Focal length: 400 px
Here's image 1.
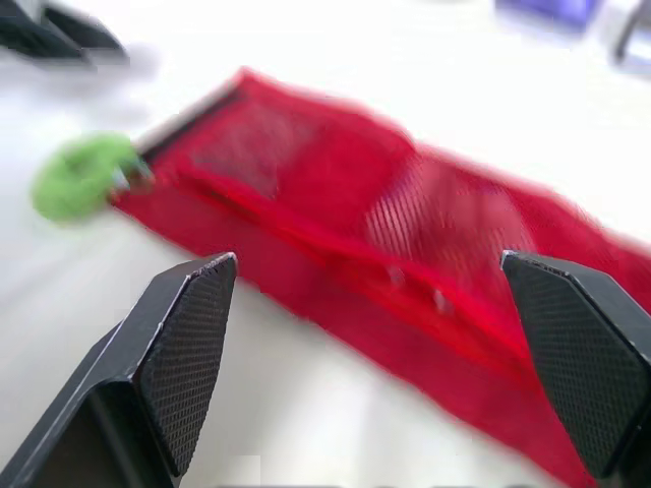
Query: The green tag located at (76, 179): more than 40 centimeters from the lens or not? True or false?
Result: false
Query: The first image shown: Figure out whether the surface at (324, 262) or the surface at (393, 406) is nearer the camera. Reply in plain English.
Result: Of the surface at (393, 406) and the surface at (324, 262), the lower depth value goes to the surface at (393, 406).
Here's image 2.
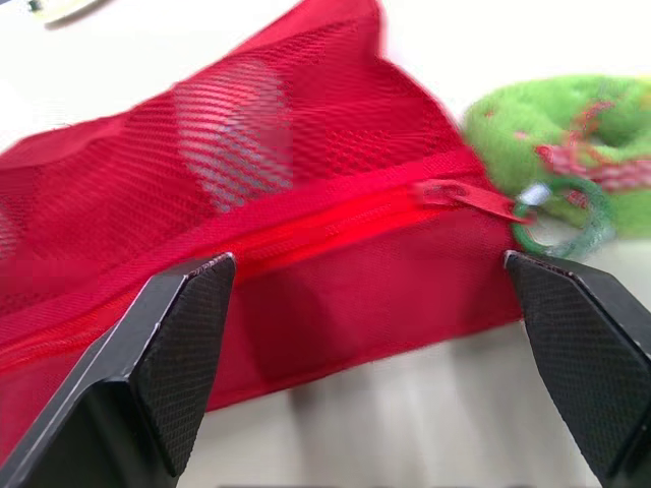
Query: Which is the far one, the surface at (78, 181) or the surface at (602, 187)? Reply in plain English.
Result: Of the two, the surface at (78, 181) and the surface at (602, 187), the farther is the surface at (78, 181).
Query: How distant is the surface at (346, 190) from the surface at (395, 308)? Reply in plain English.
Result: A string stretched from the surface at (395, 308) to the surface at (346, 190) would measure 3 centimeters.
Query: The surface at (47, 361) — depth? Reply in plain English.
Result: The range from the camera to the surface at (47, 361) is 11 centimeters.
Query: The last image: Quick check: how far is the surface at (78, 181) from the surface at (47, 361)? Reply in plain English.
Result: The 3D distance between the surface at (78, 181) and the surface at (47, 361) comes to 7 centimeters.
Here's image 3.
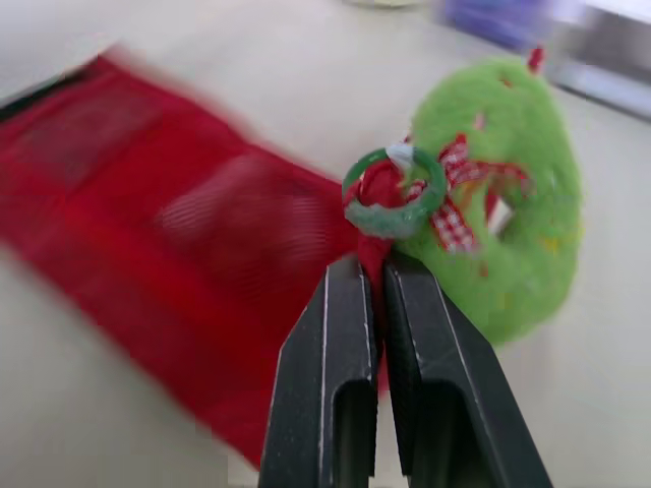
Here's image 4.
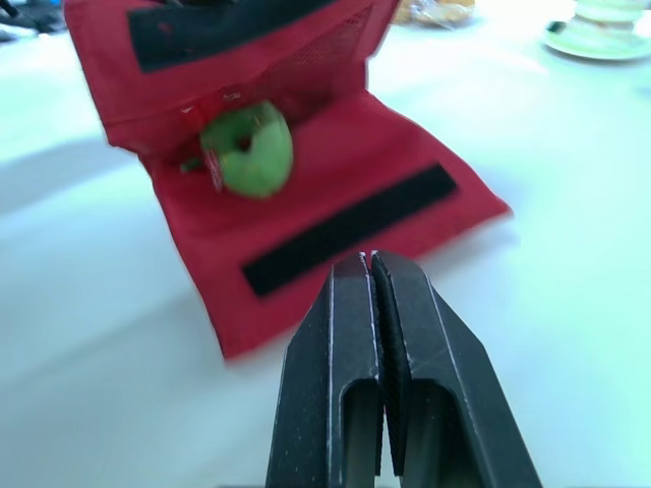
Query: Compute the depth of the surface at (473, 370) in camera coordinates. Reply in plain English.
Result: Along the camera's viewing axis, the surface at (473, 370) is 6 centimeters out.
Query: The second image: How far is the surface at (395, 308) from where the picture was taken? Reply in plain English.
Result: Judging by eye, the surface at (395, 308) is 10 centimeters from the camera.
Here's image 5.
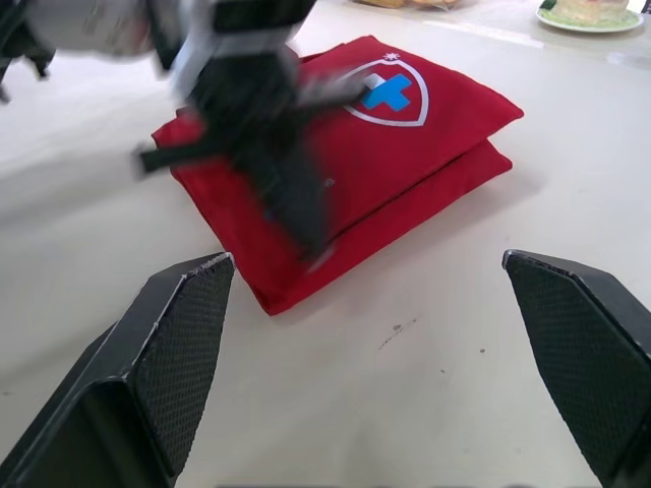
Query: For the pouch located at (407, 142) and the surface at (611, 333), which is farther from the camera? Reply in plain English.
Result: Comparing how far the pouch located at (407, 142) and the surface at (611, 333) are from the camera, the farther is the pouch located at (407, 142).
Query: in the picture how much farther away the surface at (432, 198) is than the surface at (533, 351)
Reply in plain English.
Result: From the camera, the surface at (432, 198) is more distant than the surface at (533, 351) by 14 centimeters.
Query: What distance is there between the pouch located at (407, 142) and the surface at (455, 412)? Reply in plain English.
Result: Going straight from the pouch located at (407, 142) to the surface at (455, 412) covers 15 centimeters.
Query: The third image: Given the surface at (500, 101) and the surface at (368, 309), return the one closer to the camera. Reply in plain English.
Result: Measured from the camera, the closer of the surface at (500, 101) and the surface at (368, 309) is the surface at (368, 309).
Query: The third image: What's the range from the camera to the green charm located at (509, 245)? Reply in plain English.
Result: Looking through the camera, the green charm located at (509, 245) is about 11 centimeters away.
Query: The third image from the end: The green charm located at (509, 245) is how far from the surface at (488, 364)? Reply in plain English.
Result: The distance of the surface at (488, 364) from the green charm located at (509, 245) is about 5 centimeters.
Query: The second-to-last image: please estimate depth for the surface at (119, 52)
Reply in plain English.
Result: Relative to the camera, the surface at (119, 52) sits at a depth of 17 centimeters.
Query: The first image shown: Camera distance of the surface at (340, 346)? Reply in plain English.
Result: Measured from the camera, the surface at (340, 346) is 22 centimeters away.
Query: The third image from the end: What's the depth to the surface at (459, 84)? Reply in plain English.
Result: The surface at (459, 84) lies at roughly 11 centimeters from the camera.
